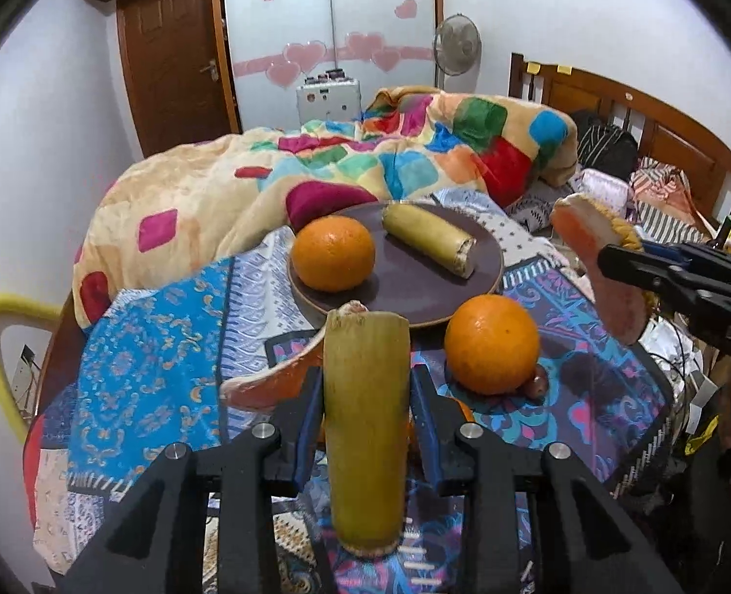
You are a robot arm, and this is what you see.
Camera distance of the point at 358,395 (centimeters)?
Roughly 10 cm

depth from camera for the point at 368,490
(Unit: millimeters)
Roughly 100 mm

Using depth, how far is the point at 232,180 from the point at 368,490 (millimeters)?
Roughly 588 mm

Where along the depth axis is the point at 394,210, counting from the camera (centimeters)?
Roughly 29 cm

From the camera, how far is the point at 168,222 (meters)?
Roughly 0.46 m

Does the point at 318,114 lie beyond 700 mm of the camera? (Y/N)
Y

